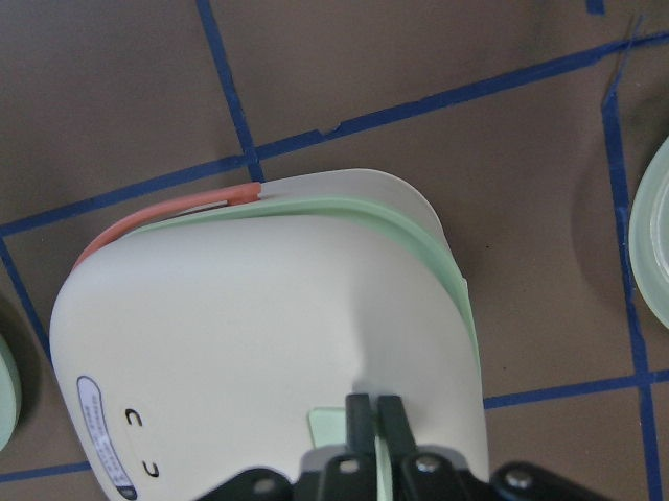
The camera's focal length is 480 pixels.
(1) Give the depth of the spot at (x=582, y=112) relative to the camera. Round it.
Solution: about 32 cm
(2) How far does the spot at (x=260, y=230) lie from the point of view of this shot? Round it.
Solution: about 19 cm
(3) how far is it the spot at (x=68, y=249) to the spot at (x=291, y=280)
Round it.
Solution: about 31 cm
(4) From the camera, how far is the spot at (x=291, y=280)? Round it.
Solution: about 18 cm
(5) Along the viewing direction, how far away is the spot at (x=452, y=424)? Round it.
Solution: about 18 cm
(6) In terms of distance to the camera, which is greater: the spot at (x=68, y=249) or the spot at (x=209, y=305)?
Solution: the spot at (x=68, y=249)
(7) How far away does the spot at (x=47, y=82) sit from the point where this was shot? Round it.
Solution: about 36 cm
